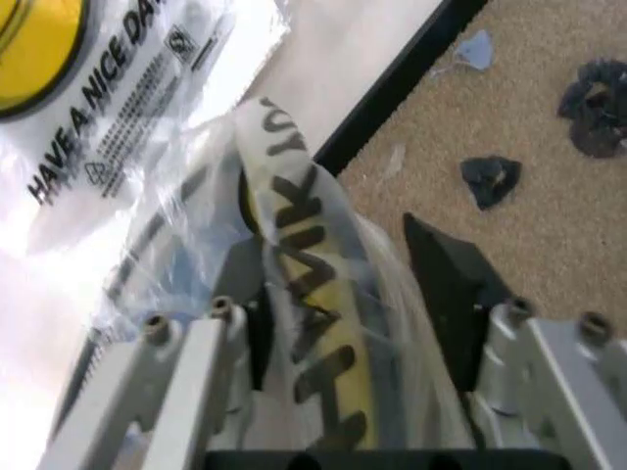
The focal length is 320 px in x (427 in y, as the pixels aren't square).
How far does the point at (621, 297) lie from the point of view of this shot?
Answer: 0.264 m.
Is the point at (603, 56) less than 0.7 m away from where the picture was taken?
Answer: Yes.
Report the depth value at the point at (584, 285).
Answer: 0.280 m.
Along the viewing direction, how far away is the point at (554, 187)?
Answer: 0.316 m.
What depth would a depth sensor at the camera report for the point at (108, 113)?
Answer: 0.295 m.
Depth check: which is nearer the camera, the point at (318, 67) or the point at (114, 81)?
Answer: The point at (114, 81).
